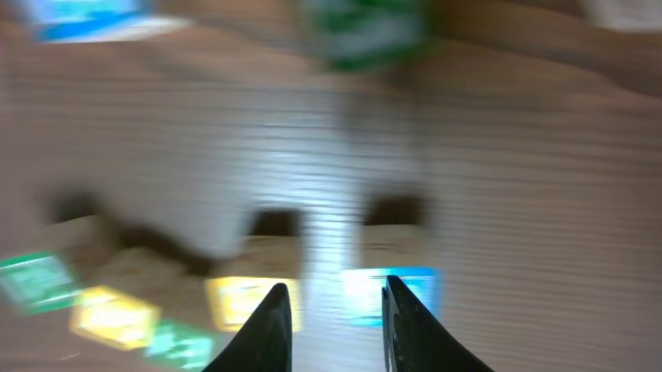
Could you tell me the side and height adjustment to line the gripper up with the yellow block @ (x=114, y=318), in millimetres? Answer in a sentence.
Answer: The end effector points straight at the yellow block @ (x=114, y=318) after shifting 97 millimetres to the left and 46 millimetres down.
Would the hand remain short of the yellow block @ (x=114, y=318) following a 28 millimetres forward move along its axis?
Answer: yes
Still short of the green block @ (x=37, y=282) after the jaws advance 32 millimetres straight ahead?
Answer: yes
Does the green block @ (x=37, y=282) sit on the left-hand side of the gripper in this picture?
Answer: yes
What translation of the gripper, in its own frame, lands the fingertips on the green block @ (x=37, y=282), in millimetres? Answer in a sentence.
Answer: Move the gripper 128 millimetres to the left, 29 millimetres down and 42 millimetres forward.
